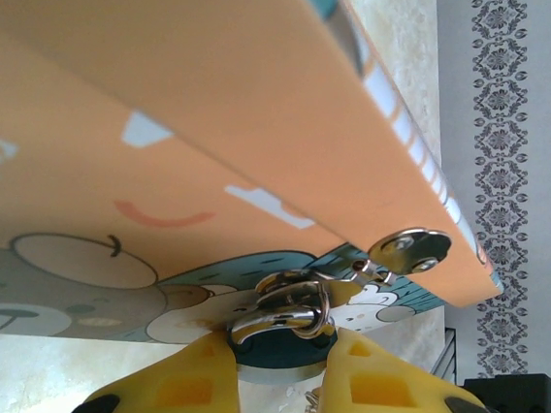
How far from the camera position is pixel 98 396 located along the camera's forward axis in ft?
0.21

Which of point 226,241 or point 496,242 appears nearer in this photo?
point 226,241

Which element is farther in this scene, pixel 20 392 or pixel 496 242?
pixel 496 242

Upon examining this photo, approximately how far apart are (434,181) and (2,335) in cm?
12.9

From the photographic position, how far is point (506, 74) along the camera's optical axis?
22.29 inches

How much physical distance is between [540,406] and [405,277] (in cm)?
12.0

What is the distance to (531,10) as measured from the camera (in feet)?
1.78

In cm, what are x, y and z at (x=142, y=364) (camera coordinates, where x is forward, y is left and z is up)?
(15.3, 5.4, -6.4)

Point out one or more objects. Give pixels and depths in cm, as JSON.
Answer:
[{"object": "padlock", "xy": [281, 339], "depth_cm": 8.5}, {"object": "box", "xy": [215, 126], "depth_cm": 4.0}]

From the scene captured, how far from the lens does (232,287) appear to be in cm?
7.6

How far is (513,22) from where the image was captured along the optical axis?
1.824ft

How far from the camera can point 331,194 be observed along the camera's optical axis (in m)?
0.05

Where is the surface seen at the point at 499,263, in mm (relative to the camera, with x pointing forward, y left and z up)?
(594, -353, -90)

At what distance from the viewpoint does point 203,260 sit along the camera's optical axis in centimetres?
6.4

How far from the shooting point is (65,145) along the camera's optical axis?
39mm

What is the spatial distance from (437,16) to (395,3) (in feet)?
0.63

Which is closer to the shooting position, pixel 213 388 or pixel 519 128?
pixel 213 388

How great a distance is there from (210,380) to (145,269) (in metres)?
0.02
